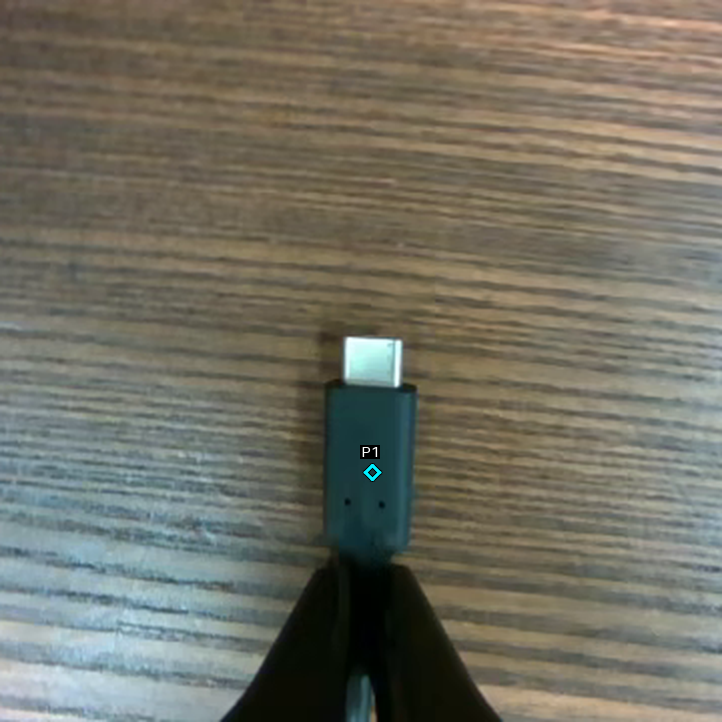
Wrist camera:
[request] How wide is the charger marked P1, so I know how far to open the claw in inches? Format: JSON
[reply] {"estimate_in": 0.5}
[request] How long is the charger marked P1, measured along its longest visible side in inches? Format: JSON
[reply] {"estimate_in": 1.2}
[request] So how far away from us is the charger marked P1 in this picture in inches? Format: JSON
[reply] {"estimate_in": 3.5}
